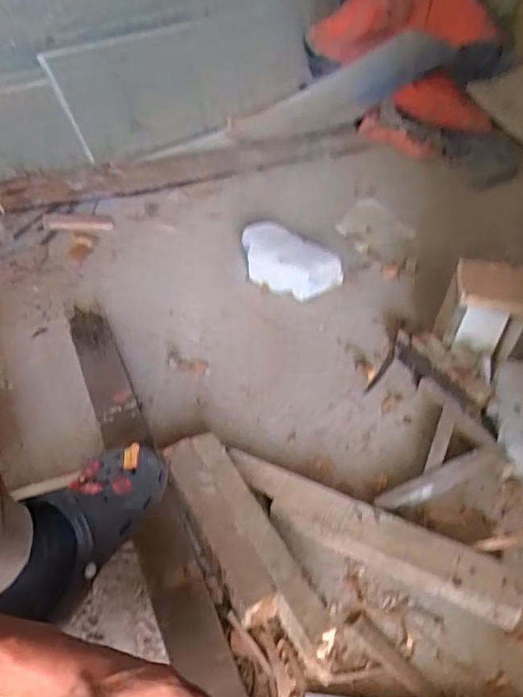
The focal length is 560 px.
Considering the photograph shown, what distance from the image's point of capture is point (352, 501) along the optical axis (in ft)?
2.295

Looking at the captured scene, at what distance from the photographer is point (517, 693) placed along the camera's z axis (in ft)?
1.861

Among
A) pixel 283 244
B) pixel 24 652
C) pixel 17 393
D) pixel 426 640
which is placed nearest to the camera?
pixel 24 652

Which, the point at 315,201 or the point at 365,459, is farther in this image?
the point at 315,201

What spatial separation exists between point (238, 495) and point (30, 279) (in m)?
0.686

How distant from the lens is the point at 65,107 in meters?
1.515

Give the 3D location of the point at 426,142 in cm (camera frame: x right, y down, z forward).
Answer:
(49.8, -61.8, 176.5)

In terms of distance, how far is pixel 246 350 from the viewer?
993 millimetres

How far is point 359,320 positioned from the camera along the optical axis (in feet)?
3.561

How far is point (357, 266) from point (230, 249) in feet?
0.909

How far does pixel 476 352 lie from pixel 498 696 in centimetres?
55.1

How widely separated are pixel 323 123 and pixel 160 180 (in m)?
0.637

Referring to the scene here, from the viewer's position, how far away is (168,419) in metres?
0.850

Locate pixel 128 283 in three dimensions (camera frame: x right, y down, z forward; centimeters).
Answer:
(-27.0, -13.1, 114.3)

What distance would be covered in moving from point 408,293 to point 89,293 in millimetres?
630

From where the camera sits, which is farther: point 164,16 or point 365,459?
point 164,16

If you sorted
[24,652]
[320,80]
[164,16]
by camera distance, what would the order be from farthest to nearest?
[320,80] → [164,16] → [24,652]

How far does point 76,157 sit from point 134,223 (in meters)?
0.302

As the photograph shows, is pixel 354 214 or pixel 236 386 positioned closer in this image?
pixel 236 386

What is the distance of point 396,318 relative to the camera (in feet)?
3.524

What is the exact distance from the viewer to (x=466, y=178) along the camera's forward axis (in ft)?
4.990

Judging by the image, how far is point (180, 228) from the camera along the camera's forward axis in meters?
1.315

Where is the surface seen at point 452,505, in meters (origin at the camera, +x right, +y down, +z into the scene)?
(0.263, 0.219, 0.759)
